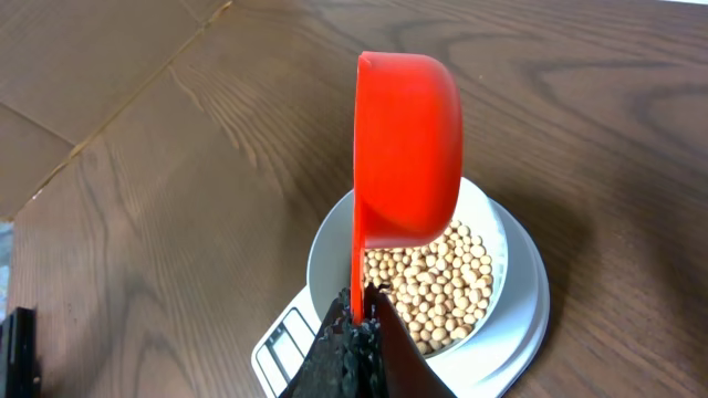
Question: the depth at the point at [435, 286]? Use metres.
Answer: 0.22m

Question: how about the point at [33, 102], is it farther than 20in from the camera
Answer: yep

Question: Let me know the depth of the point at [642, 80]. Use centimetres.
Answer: 28cm

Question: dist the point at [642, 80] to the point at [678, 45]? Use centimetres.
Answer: 4cm

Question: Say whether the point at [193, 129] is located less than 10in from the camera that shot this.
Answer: nope

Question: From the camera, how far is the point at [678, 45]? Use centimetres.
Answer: 28cm

